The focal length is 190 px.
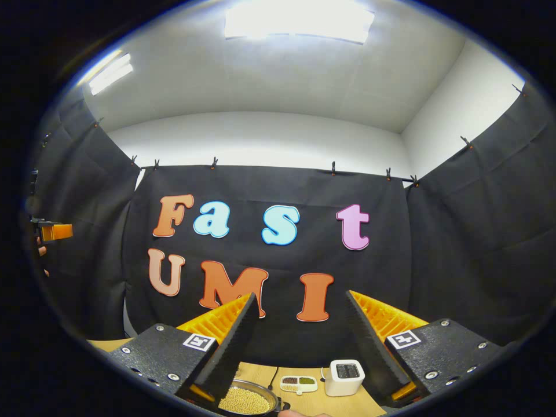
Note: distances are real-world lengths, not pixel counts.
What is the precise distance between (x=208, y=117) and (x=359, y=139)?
1.67m

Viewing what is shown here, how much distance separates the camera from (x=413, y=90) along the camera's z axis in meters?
1.07

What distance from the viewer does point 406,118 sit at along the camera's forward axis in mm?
1476

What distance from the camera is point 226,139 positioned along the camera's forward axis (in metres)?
1.64

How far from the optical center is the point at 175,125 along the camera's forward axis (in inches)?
68.22

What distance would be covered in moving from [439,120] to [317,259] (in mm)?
1765

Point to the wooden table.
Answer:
(310, 402)

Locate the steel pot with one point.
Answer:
(247, 399)

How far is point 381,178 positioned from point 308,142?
896 mm

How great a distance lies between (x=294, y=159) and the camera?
1.56 m

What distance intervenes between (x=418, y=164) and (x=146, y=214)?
90.16 inches

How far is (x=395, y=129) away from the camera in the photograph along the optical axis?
5.590 ft

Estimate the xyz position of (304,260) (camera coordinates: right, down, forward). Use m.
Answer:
(0.113, 0.260, 0.788)

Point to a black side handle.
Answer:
(282,406)

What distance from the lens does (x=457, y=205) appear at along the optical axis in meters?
0.56

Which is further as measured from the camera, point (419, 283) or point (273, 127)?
point (273, 127)

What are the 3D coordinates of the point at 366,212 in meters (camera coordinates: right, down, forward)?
(0.450, 0.024, 0.869)

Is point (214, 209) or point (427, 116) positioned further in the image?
point (427, 116)

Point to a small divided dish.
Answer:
(298, 383)

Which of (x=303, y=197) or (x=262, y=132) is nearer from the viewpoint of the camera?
(x=303, y=197)

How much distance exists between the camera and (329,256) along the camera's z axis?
79.7cm

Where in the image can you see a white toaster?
(343, 376)
